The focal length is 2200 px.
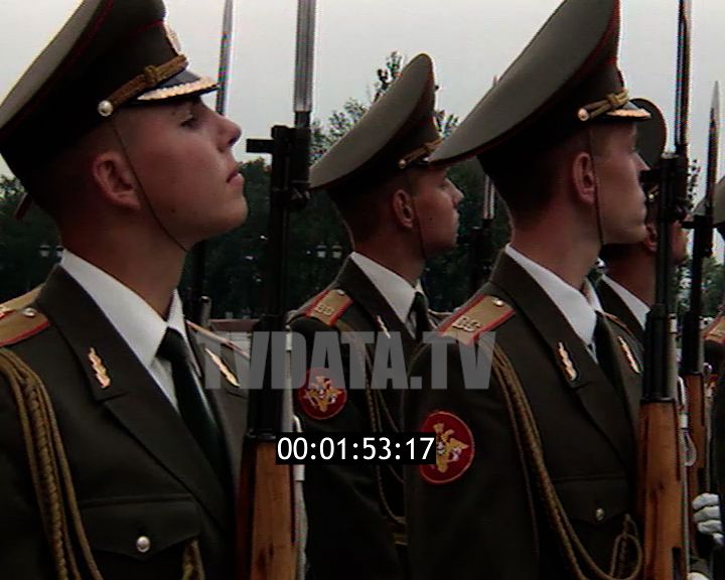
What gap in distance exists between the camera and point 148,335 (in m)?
5.64

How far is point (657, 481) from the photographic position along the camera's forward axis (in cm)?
628

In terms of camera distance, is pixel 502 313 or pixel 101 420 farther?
pixel 502 313

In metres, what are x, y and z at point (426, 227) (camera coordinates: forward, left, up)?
(11.09, -0.32, 0.32)

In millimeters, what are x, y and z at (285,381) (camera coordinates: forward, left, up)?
(5494, 192, -228)

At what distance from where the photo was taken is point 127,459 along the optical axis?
16.9ft

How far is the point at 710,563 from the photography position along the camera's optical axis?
9.31m

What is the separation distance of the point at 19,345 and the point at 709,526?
158 inches

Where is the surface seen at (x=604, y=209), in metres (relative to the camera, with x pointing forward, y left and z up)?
(7.01, -0.77, 0.26)

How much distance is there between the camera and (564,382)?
662 centimetres

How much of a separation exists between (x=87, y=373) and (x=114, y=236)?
21.1 inches

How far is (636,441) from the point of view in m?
6.55

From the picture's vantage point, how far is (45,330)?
5.43m

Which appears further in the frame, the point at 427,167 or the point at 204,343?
the point at 427,167

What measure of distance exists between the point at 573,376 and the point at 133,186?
1.61m

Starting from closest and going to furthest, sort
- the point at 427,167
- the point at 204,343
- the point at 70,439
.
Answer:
the point at 70,439 < the point at 204,343 < the point at 427,167

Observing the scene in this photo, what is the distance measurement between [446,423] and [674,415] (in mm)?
671

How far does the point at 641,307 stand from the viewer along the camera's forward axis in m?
11.4

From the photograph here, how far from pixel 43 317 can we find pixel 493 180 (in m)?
2.22

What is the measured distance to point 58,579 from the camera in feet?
16.1

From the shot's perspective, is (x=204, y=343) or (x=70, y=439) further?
(x=204, y=343)

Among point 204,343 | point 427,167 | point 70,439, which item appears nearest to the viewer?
point 70,439

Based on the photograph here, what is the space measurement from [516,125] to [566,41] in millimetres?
443
